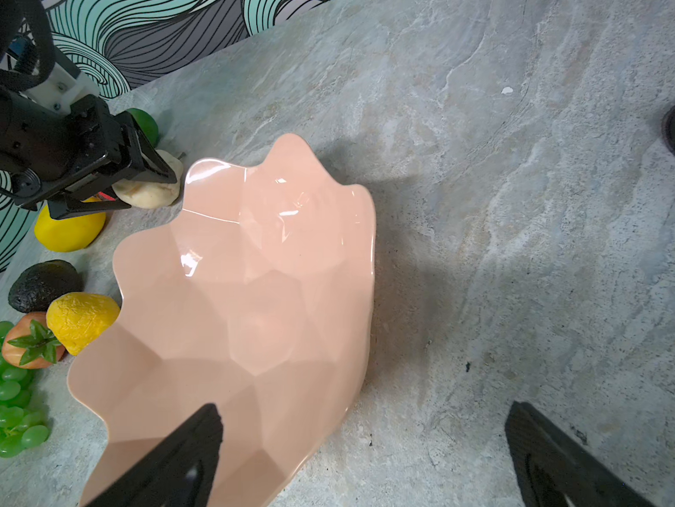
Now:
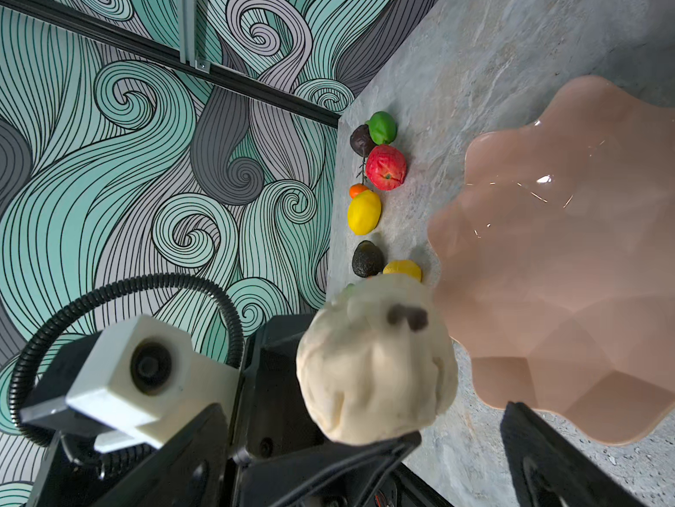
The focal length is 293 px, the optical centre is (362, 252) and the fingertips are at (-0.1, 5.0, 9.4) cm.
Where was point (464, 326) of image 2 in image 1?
[123, 396]
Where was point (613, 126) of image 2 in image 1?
[313, 188]
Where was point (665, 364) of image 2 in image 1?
[294, 438]
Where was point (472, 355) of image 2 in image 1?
[111, 438]
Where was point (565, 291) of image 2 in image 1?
[255, 351]
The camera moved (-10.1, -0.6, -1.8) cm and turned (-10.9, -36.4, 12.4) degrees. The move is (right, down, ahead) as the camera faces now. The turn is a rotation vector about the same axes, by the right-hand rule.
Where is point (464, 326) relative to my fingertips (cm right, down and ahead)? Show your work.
Same point in image 1: (123, 396)
Lens distortion: small
With the camera's turn undone = (123, 396) rotated by (10.9, 36.4, -12.4) degrees = (373, 328)
Shift in x = 373 − 464 = -91 px
Pixels from centre = 373 − 362 = 11 px
Depth = (focal length × move right − pixels from centre × move ahead) ÷ shift = (293 × (-10.1) − 11 × (-1.8)) ÷ (-91) = (-2959.3 − (-19.8)) ÷ (-91) = -2939.5 ÷ (-91) = 32.3 cm
Right of the camera ≈ 11.2 cm
Down from the camera ≈ 7.7 cm
From the fingertips = (right, down, depth) − fingertips = (11.2, 7.7, 32.3) − (-0.1, 5.0, 9.4) = (11.3, 2.7, 22.9) cm
Would closing now pinch that exact spot? no
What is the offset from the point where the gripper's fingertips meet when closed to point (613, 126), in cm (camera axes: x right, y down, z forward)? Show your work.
Same point in image 1: (313, 188)
Lens distortion: small
With the camera's turn undone = (313, 188) rotated by (10.9, 36.4, -12.4) degrees = (490, 107)
Shift in x = 490 − 613 = -123 px
Pixels from centre = 490 − 362 = 128 px
Depth = (focal length × move right − pixels from centre × move ahead) ÷ shift = (293 × (-10.1) − 128 × (-1.8)) ÷ (-123) = (-2959.3 − (-230.4)) ÷ (-123) = -2728.9 ÷ (-123) = 22.2 cm
Right of the camera ≈ 19.0 cm
Down from the camera ≈ -9.0 cm
From the fingertips = (right, down, depth) − fingertips = (19.0, -9.0, 22.2) − (-0.1, 5.0, 9.4) = (19.1, -14.0, 12.8) cm
Would closing now pinch that exact spot? no
